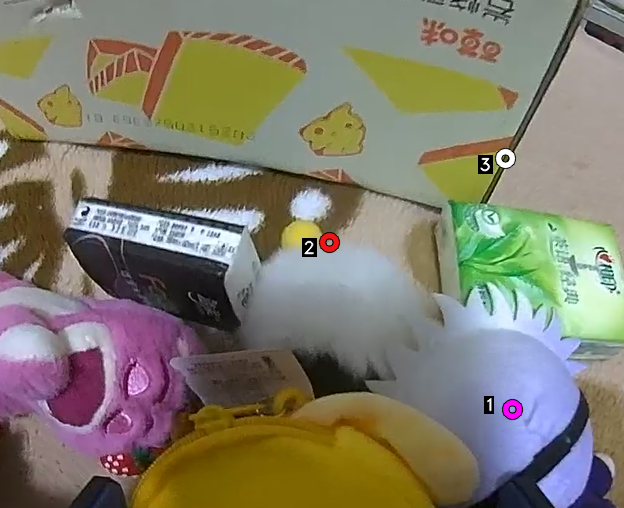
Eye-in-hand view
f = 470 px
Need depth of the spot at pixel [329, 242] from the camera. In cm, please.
18.7 centimeters
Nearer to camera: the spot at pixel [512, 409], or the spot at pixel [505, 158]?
the spot at pixel [512, 409]
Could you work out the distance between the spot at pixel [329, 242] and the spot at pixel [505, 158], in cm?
7.6 centimeters
